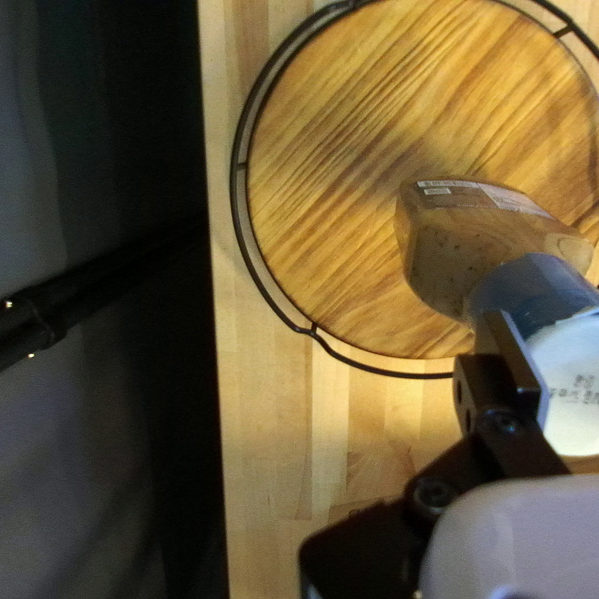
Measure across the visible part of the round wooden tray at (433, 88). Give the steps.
Real size ≈ 22.8 cm
Edge pixels: (281, 288), (563, 44)
Size in pixels = √((563 - 281)² + (288 - 44)²) = 373 px
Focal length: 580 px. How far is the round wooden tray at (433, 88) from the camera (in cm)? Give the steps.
Distance = focal length × real size / size in pixels = 580 × 22.8 / 373 = 35.5 cm
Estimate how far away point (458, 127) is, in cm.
35.8
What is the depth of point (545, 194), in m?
0.37
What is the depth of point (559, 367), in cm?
14.6
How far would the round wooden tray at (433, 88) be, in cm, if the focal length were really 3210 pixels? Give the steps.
Distance = focal length × real size / size in pixels = 3210 × 22.8 / 373 = 196.2 cm
